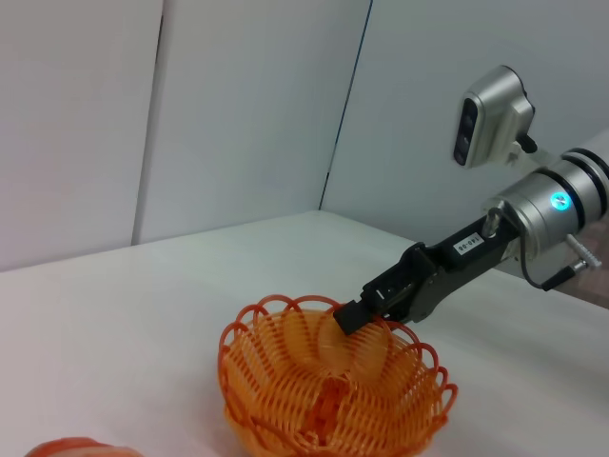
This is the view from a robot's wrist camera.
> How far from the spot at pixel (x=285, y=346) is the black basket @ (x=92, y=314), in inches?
I don't see a black basket.
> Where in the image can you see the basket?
(x=333, y=401)
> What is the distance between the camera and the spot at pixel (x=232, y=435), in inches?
Looks like 12.7in.
